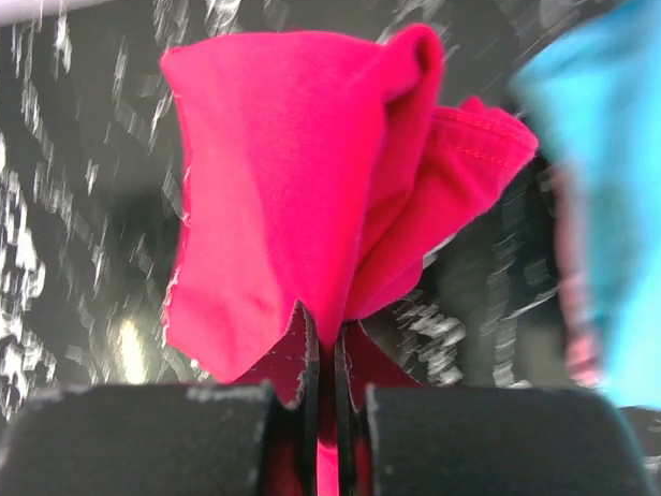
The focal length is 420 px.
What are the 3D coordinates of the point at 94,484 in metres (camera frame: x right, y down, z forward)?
(-0.017, 0.017, 0.029)

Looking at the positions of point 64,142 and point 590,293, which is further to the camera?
point 64,142

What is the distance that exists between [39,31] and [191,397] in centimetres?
40.4

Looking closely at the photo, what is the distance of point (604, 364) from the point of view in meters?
0.20

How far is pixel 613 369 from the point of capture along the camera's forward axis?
0.641 ft

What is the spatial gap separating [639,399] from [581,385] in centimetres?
9.1

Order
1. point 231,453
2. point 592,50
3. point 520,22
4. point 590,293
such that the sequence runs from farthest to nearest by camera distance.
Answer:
point 520,22
point 590,293
point 592,50
point 231,453

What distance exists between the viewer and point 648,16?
0.521 feet

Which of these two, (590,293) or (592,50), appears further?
(590,293)

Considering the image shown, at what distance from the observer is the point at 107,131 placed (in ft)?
1.06

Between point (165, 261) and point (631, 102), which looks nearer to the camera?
point (631, 102)

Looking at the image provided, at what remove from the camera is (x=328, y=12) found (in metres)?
0.29

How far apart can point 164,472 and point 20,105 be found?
403mm

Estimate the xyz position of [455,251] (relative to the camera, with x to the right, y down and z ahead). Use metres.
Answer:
(0.087, 0.003, 0.293)

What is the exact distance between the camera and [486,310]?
0.29 m

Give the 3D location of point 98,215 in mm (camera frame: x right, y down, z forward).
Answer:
(-183, -26, 330)

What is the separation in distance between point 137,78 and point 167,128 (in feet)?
0.14

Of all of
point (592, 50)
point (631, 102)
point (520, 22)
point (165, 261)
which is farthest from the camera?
point (165, 261)

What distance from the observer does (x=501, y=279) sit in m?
0.29

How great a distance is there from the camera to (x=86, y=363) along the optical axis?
0.34 metres

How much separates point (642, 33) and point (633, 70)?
0.01 m

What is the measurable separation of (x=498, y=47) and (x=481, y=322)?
7.35 inches

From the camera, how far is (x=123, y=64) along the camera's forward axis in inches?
12.50
